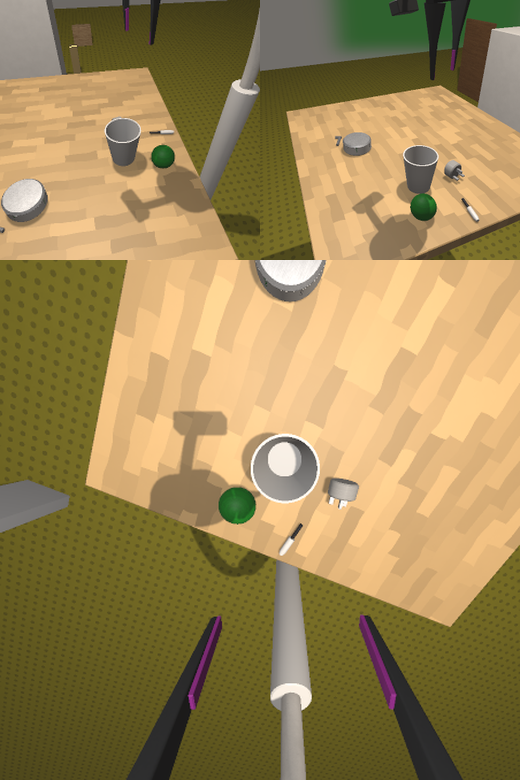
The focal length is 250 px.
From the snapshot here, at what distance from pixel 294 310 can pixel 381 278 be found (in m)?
0.11

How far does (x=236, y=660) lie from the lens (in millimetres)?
1834

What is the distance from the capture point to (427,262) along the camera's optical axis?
0.28 m

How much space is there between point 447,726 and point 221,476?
2.80 meters

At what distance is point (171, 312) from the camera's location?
329 mm

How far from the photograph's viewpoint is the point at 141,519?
1489 millimetres

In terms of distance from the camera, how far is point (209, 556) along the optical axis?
154.0 cm

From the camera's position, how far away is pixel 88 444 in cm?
136.0

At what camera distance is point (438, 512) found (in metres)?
0.39

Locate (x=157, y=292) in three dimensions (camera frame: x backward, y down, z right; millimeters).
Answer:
(-323, -289, -126)

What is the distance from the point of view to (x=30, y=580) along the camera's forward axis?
1.71 metres

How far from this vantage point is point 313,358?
330 millimetres

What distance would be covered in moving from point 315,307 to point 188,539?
53.19 inches

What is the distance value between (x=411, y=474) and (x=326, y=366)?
208 mm

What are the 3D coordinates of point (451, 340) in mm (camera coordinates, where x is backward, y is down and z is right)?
(-304, -242, 257)

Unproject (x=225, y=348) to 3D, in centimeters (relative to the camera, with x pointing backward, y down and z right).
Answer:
(-33.8, -23.2, -4.4)
